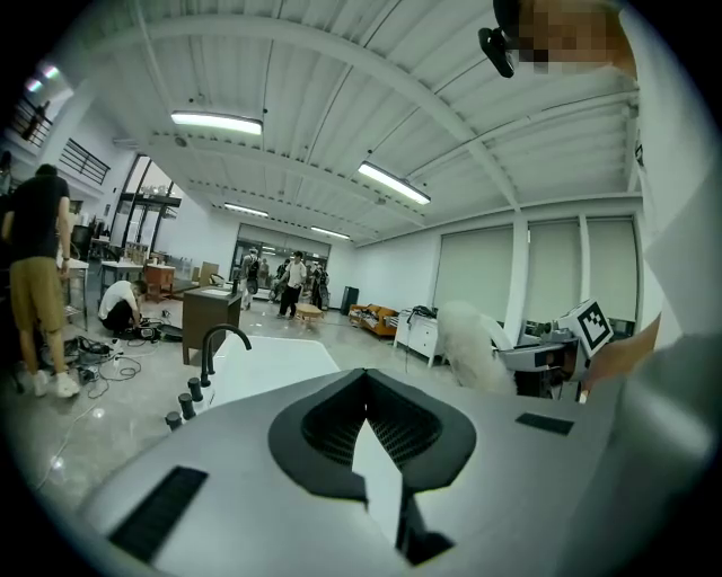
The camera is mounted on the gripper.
**Question:** I'd like the distance from the camera to the tub near (270,366). Round it.
**Answer:** Roughly 0.9m

**Question:** Between the tub near (270,366) and the spot at pixel (298,202), how far is it? Round it.
**Answer:** Roughly 3.9m

**Question:** For this photo, is the spot at pixel (419,196) or the spot at pixel (298,202) closer to the camera?
**Answer:** The spot at pixel (419,196)

**Question:** distance camera the spot at pixel (230,194)
Round it.
**Answer:** Roughly 3.3m

**Question:** From the spot at pixel (230,194), how far is the spot at pixel (364,166)? Round it.
**Answer:** Roughly 3.7m

**Question:** Looking at this photo, what's the depth of the spot at pixel (297,203)? Round it.
**Answer:** Roughly 3.8m

**Question:** Find the depth of the spot at pixel (434,318). Round it.
**Answer:** Roughly 2.7m

